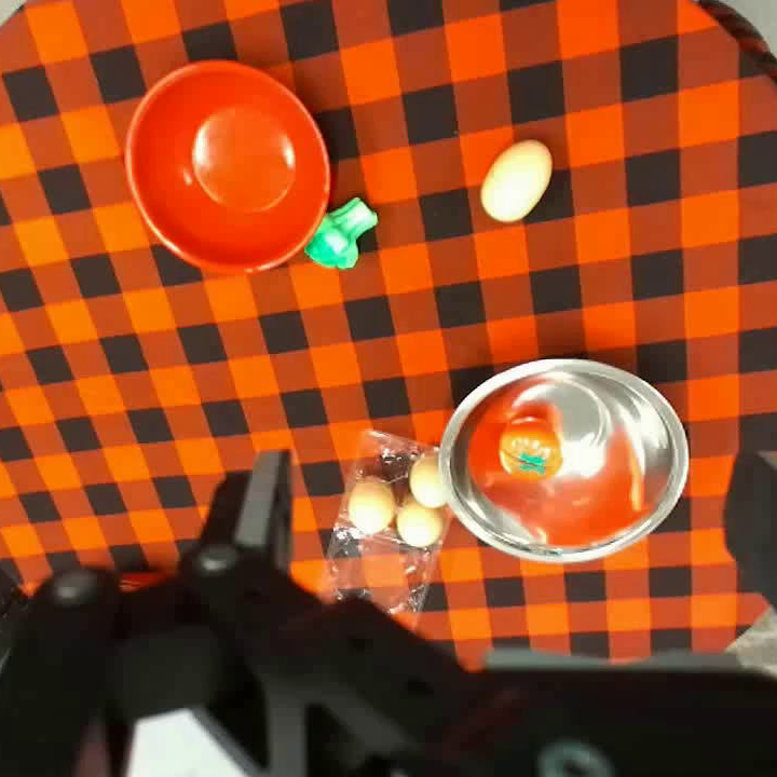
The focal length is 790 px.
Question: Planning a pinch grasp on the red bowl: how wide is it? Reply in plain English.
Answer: The red bowl: about 6.2 in.

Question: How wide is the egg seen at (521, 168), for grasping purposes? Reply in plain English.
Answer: 1.8 in or so.

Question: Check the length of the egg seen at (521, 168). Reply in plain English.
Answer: Looks like 2.5 in.

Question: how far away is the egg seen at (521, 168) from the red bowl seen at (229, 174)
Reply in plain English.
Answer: The distance is about 9.5 in.

